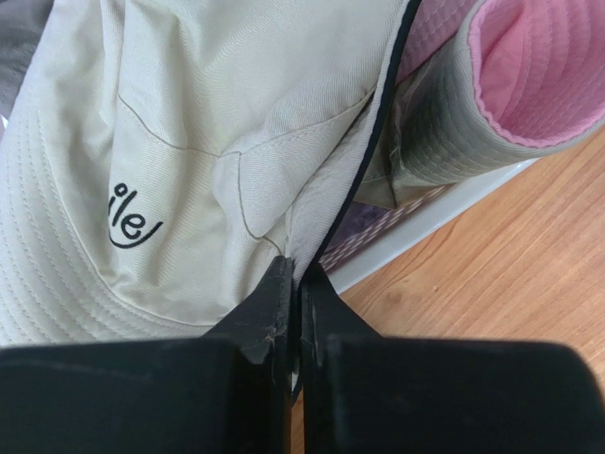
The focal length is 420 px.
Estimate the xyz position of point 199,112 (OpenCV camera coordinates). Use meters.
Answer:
(-0.046, -0.051, 0.187)

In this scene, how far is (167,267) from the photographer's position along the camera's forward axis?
0.214 m

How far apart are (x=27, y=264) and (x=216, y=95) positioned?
0.119 metres

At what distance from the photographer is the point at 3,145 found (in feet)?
0.658

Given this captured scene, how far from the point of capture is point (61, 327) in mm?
201

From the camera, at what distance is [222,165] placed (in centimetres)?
18.9

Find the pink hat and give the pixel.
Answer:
(558, 70)

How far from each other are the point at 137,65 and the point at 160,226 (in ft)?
0.238

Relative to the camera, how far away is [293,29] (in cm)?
16.5

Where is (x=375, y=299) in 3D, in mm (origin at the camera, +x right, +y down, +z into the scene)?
(45, 44, 259)

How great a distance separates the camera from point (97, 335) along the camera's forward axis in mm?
208

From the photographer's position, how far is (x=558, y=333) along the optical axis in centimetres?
21.9

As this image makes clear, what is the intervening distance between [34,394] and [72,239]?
194mm

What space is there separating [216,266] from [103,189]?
0.219ft

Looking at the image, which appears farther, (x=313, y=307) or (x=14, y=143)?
(x=14, y=143)

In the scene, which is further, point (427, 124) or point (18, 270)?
point (18, 270)

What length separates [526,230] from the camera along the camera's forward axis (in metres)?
0.221

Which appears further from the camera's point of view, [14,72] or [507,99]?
[14,72]
